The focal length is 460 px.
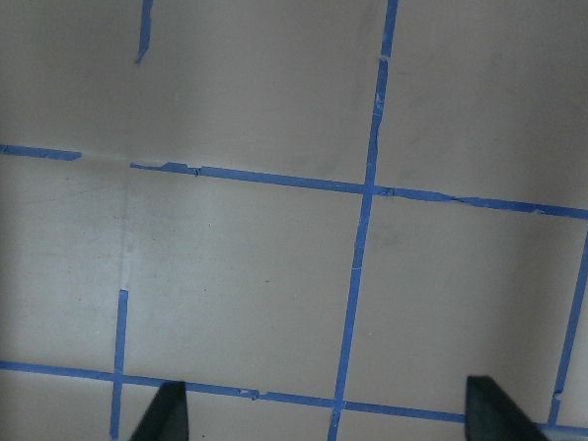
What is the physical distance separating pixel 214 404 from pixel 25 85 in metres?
0.396

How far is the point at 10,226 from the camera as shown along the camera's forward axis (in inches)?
19.23

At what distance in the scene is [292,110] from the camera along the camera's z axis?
0.468 meters

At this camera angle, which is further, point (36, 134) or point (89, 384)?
point (89, 384)

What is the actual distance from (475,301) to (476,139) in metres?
0.171

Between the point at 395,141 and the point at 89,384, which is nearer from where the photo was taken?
the point at 395,141

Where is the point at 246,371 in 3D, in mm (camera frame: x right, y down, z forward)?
(-53, 168, 507)

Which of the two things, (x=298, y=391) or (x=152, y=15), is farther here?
(x=298, y=391)

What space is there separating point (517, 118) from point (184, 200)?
0.350m

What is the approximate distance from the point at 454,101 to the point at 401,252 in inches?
6.40

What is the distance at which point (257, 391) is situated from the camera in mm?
511

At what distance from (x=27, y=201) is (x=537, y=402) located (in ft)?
1.964

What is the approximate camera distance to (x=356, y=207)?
481mm

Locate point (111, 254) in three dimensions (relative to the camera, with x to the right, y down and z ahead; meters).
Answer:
(-0.196, 0.036, 0.491)

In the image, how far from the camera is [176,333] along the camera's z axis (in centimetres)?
50.2

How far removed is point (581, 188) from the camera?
0.475 metres

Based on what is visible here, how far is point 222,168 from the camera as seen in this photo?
477mm

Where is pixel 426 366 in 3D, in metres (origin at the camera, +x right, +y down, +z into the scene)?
(0.146, 0.161, 0.505)

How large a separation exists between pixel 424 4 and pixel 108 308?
0.454 m

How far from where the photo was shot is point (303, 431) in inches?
20.33

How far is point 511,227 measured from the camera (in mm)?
482
